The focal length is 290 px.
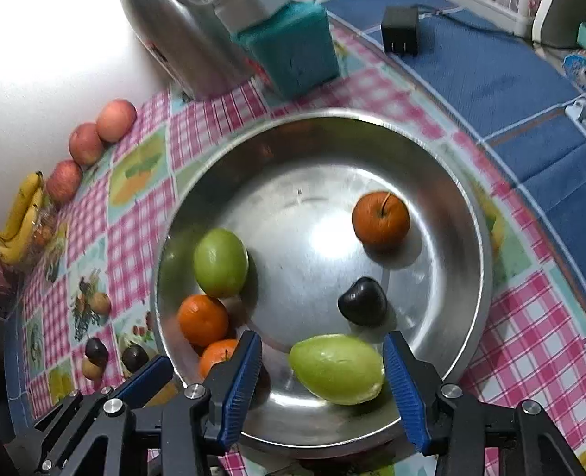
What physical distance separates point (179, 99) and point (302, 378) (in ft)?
1.307

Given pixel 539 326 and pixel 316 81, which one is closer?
pixel 539 326

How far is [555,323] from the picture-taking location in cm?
11.2

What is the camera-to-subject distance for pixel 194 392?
70 millimetres

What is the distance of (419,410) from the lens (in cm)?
6.1

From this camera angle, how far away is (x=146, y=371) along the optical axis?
0.420 feet

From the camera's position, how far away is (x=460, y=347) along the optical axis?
11.3cm

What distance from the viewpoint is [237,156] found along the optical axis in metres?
0.220

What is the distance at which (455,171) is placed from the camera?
0.145 metres

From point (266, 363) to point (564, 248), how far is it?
223 mm

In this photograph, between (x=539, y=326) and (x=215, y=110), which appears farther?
(x=215, y=110)

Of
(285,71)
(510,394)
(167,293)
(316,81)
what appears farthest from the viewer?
(316,81)

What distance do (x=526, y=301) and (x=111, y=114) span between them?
21.25 inches

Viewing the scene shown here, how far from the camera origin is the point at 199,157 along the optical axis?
0.916 feet

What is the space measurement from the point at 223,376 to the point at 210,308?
104 millimetres

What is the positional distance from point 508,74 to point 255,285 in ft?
1.045

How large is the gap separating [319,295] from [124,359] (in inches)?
7.12

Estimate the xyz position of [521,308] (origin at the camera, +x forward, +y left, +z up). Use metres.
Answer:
(0.128, -0.138, -0.040)

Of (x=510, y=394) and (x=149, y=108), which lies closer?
(x=510, y=394)

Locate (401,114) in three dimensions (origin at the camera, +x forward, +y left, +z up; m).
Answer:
(0.212, -0.089, 0.107)

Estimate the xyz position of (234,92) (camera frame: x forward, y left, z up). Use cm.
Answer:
(30.9, 7.3, 17.7)

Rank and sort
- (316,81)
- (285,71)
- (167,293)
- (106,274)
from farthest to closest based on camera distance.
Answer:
1. (106,274)
2. (316,81)
3. (285,71)
4. (167,293)

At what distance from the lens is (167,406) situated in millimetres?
63
